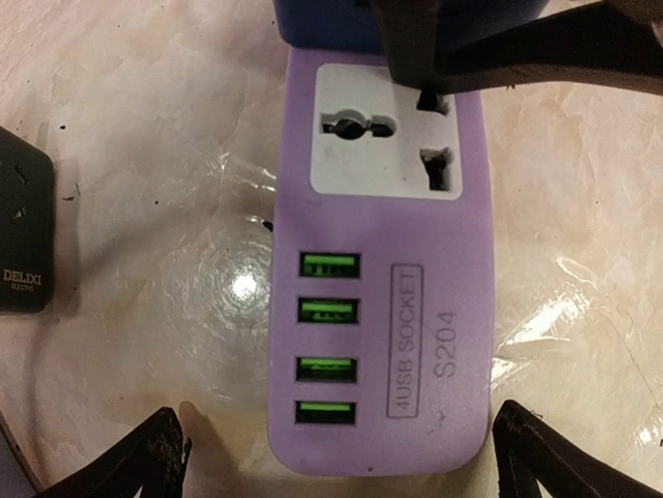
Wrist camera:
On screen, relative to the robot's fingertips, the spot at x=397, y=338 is higher.
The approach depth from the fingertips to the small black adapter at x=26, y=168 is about 1.2in.
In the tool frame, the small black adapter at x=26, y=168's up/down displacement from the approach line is 2.8in up.
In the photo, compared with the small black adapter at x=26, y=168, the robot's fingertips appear lower.
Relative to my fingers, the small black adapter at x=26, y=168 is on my left.
